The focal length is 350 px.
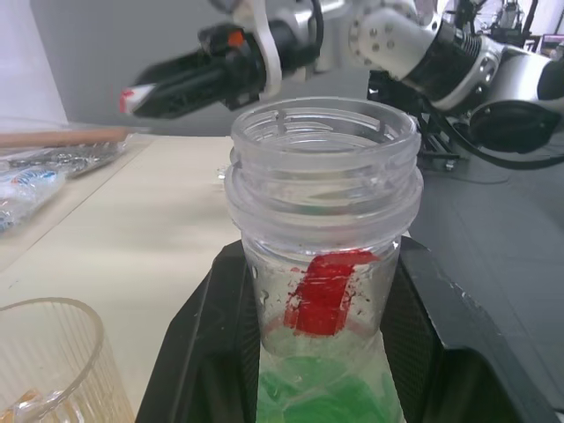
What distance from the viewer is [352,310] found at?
0.223 ft

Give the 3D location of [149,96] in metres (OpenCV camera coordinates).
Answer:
(-0.085, -0.074, 0.220)

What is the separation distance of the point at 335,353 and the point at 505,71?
0.290m

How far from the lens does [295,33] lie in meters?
0.250

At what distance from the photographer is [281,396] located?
8.3 centimetres

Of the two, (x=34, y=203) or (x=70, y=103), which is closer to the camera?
(x=34, y=203)

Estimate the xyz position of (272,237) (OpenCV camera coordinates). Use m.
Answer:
(-0.002, 0.004, 0.061)

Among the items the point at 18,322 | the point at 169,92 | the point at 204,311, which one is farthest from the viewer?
the point at 169,92

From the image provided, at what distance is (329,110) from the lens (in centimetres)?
7.6

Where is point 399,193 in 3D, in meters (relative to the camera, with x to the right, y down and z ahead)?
(0.021, -0.003, 0.060)

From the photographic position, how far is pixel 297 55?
0.846 ft

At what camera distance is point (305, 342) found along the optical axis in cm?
7.2

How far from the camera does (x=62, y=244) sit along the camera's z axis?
13.72 inches

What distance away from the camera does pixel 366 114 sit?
0.245 feet

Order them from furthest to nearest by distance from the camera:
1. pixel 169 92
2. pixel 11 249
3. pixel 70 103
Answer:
pixel 70 103
pixel 11 249
pixel 169 92

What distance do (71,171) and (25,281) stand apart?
0.646 ft

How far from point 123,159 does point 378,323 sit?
0.540 meters

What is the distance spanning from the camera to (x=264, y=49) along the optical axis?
0.779 feet

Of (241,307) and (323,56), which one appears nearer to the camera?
(241,307)

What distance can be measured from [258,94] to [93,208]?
26.5 centimetres

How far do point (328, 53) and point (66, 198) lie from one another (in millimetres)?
357

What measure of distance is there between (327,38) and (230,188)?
24.3cm
